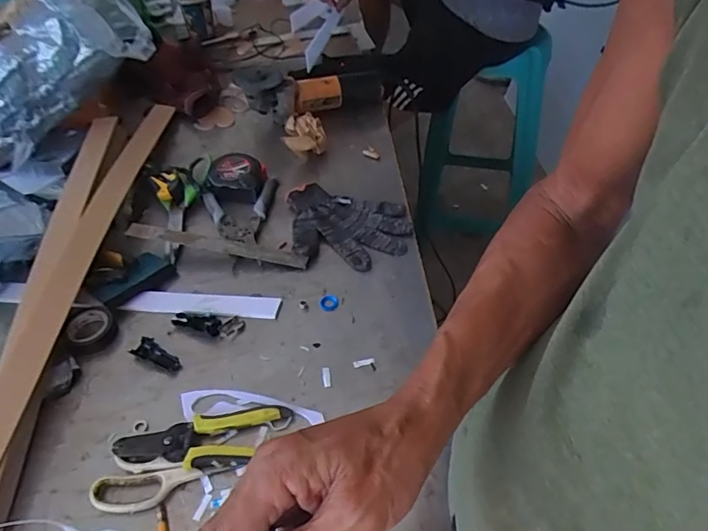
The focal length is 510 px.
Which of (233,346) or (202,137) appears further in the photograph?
(202,137)

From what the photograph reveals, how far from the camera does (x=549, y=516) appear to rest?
0.862 feet

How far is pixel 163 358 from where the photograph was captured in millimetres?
604

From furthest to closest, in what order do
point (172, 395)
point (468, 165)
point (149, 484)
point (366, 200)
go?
1. point (468, 165)
2. point (366, 200)
3. point (172, 395)
4. point (149, 484)

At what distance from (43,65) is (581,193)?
31.07 inches

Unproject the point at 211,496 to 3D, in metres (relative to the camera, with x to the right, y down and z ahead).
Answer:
(-0.137, 0.223, 0.494)

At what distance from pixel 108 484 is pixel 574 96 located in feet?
4.949

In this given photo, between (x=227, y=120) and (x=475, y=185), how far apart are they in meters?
1.237

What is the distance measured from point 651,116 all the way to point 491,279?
13.6 centimetres

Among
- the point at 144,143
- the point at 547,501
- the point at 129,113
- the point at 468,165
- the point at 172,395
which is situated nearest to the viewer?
the point at 547,501

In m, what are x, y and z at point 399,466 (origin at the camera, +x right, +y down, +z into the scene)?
(0.022, 0.095, 0.236)

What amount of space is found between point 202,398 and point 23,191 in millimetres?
534

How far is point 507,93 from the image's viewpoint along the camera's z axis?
2.442 meters

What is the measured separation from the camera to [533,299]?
1.128 feet

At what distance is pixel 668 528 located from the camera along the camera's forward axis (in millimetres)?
225

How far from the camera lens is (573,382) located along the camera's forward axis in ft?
0.944

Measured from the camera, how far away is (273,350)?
0.611 metres

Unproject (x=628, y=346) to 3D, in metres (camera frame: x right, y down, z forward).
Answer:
(0.147, 0.043, 0.266)

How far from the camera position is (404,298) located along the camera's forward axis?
0.658 metres

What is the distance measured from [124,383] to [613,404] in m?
0.517

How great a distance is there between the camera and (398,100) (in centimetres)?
126.6

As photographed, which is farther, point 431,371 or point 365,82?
point 365,82

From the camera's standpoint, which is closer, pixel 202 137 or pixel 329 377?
pixel 329 377
